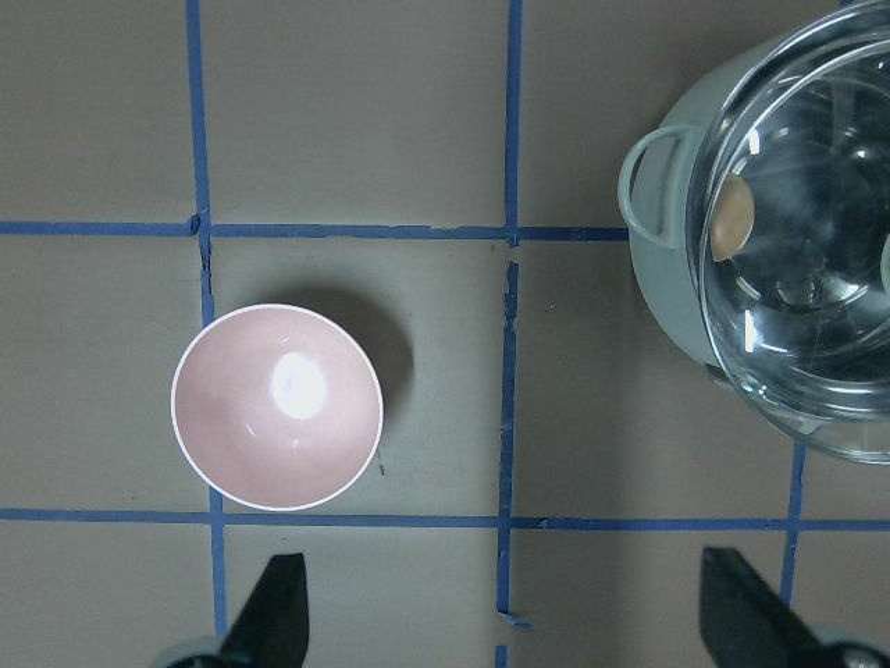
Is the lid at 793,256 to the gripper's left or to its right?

right

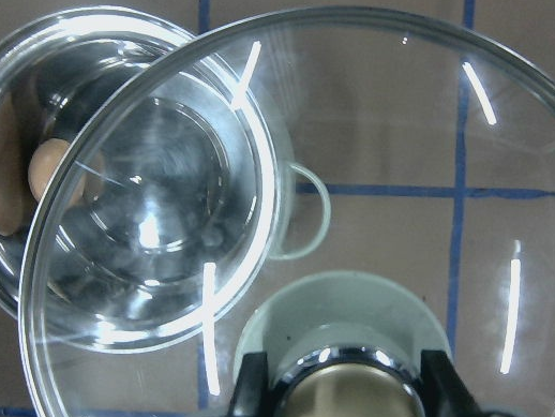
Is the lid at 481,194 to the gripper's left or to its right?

right

